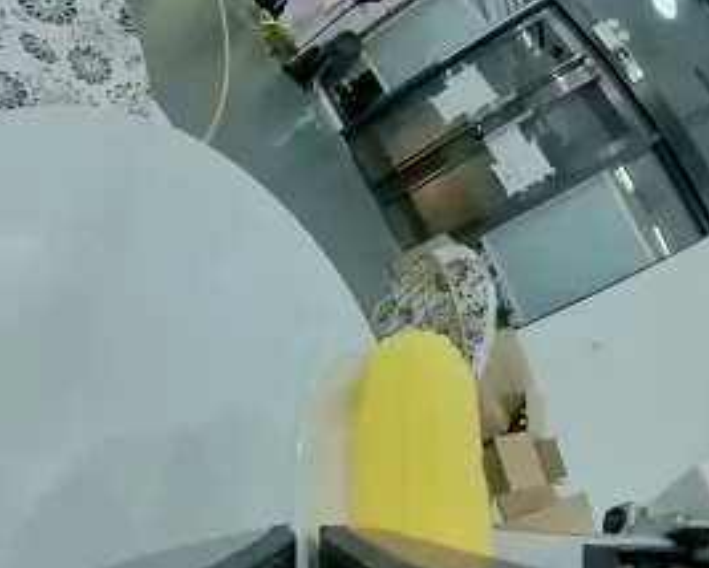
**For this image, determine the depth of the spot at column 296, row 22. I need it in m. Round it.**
3.7 meters

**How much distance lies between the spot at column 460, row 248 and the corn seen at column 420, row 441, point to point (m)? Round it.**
0.8 meters

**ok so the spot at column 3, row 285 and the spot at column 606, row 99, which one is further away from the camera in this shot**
the spot at column 606, row 99

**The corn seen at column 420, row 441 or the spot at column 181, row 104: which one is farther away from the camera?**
the spot at column 181, row 104

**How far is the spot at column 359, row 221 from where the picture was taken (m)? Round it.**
3.4 meters

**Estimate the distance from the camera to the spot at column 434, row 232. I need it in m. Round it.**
3.9 meters

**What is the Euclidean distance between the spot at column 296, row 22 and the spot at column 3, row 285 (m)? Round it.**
4.4 meters

